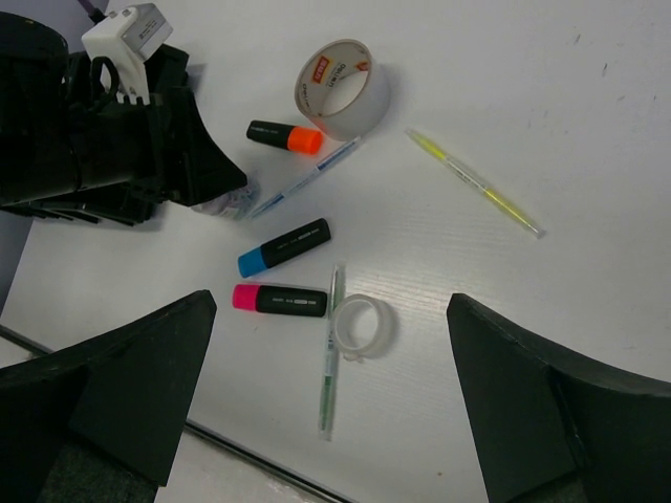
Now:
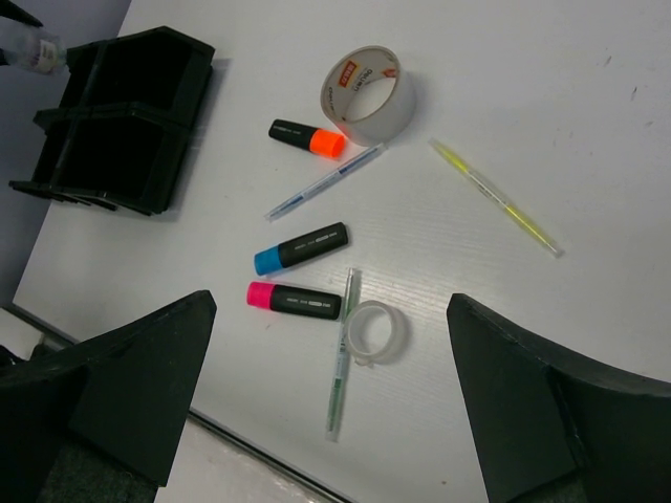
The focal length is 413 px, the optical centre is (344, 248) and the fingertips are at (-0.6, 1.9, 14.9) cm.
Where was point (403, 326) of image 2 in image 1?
[390, 318]
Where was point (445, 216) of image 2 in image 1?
[425, 205]
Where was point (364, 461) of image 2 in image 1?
[358, 458]
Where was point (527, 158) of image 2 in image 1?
[504, 141]
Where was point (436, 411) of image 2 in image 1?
[428, 401]
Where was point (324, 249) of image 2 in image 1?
[307, 247]
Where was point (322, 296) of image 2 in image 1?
[307, 293]
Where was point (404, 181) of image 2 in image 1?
[383, 173]
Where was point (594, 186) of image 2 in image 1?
[572, 164]
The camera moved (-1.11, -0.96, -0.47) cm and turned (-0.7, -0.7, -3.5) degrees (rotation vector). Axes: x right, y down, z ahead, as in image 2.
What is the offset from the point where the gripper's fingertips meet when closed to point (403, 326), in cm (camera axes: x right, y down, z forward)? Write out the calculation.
Match in image 1: (390, 318)
Lens distortion: small
Without the rotation = (390, 318) rotated by (0.7, 0.7, 3.5) degrees = (391, 316)
Parallax in x = 391 - 403 = -12 px
Pixels from centre = 391 - 344 = 47 px
Depth = (focal length * move right - pixels from centre * move ahead) / parallax = (413 * (-1.11) - 47 * (-0.47)) / (-12) = (-458.43 - (-22.09)) / (-12) = -436.34 / (-12) = 36.4 cm
Right of the camera = (x - centre x) * depth / focal length = (403 - 344) * 36.4 / 413 = 5.2 cm
Down from the camera = (y - centre y) * depth / focal length = (326 - 248) * 36.4 / 413 = 6.9 cm
From the fingertips = (right, down, depth) - fingertips = (5.2, 6.9, 36.4) - (-0.6, 1.9, 14.9) = (5.8, 5.0, 21.5) cm
If I closed now, would that point be between the fingertips? no
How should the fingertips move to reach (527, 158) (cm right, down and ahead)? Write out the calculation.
Match in image 1: (504, 141)
Lens distortion: small
Without the rotation = (504, 141) rotated by (0.7, 0.7, 3.5) degrees = (517, 145)
Parallax in y = 145 - 158 = -13 px
Pixels from centre = 145 - 248 = -103 px
Depth = (focal length * move down - pixels from centre * move ahead) / parallax = (413 * (-0.96) - (-103) * (-0.47)) / (-13) = (-396.48 - 48.41) / (-13) = -444.89 / (-13) = 34.2 cm
Right of the camera: about 15.3 cm
Down from the camera: about -7.5 cm
From the fingertips = (right, down, depth) - fingertips = (15.3, -7.5, 34.2) - (-0.6, 1.9, 14.9) = (15.9, -9.4, 19.3) cm
If I closed now, would that point be between the fingertips? no
